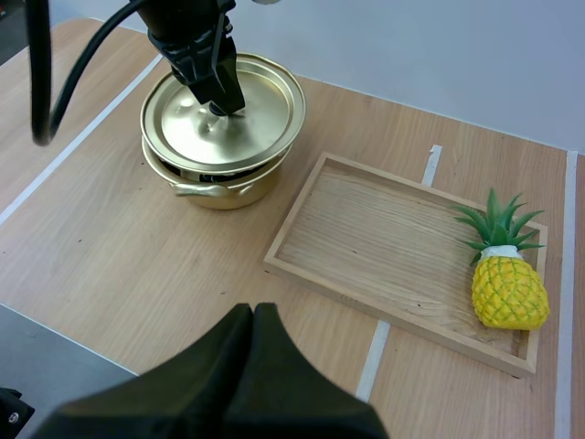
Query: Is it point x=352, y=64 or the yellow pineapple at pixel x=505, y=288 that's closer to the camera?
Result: yellow pineapple at pixel x=505, y=288
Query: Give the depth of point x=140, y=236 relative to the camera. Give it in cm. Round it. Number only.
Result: 40
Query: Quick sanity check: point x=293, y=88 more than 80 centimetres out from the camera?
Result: Nope
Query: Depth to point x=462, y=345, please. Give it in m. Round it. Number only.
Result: 0.32
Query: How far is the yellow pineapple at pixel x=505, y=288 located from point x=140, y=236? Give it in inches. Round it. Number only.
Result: 15
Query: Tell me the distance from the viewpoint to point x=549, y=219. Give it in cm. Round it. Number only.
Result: 41
